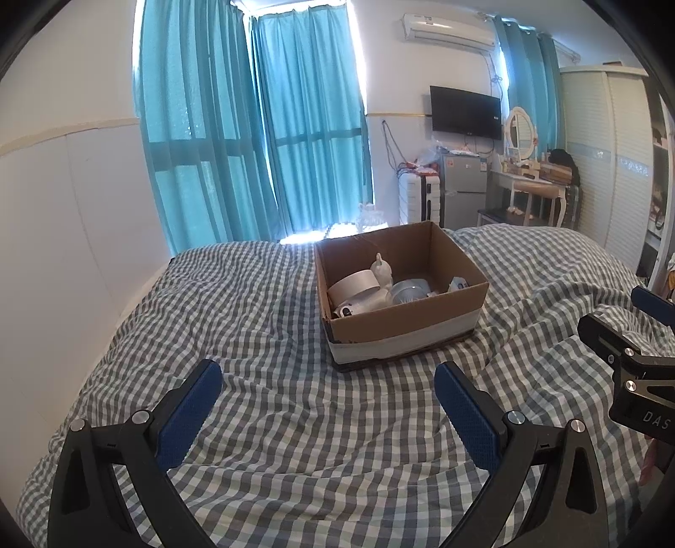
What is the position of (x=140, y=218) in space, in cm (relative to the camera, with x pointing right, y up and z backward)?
(-61.4, 23.2, -66.8)

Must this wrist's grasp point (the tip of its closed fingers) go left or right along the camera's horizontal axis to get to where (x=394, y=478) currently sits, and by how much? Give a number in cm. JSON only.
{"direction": "right", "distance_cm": 6.5}

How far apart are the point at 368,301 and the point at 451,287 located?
128mm

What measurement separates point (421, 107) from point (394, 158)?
0.576 meters

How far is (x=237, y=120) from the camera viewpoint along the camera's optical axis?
4.713ft

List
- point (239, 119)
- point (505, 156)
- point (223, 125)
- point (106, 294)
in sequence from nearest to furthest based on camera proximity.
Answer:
point (106, 294), point (223, 125), point (239, 119), point (505, 156)

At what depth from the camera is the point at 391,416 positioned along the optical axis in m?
0.285

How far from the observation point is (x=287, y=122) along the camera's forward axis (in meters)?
2.009

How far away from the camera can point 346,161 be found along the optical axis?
221.0cm

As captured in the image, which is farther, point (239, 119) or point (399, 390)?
point (239, 119)

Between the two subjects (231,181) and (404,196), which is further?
(404,196)

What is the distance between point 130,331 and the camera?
38.9 cm

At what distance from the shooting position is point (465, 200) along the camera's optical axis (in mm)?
1808

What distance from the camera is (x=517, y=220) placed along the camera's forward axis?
1376 mm

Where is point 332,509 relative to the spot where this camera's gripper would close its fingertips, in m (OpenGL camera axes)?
(0.004, -0.146, -0.025)

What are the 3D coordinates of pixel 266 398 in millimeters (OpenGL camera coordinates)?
(-75, -134, -293)

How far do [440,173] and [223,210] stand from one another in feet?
5.382

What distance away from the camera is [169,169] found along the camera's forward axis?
2.927 ft

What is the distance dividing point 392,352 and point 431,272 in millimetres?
220

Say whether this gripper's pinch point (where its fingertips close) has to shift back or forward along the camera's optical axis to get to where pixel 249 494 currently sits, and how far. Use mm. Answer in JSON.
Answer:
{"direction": "forward", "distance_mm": 39}

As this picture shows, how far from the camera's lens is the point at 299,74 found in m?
1.750

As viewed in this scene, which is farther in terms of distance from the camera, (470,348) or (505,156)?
(505,156)

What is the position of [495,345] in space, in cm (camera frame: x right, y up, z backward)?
(24.4, -8.2, -31.4)

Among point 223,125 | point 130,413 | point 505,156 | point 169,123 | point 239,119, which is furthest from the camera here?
point 505,156

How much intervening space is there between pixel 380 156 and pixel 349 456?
2.338 m

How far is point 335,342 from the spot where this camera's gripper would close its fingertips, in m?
0.180
